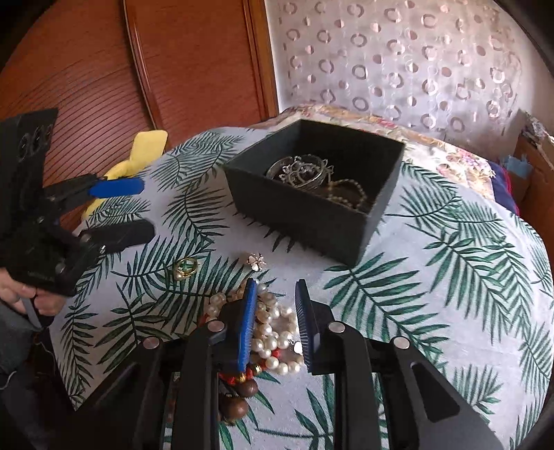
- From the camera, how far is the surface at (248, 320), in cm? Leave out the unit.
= 8
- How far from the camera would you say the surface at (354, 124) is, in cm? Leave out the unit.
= 106
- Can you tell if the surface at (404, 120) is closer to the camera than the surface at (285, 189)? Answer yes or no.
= no
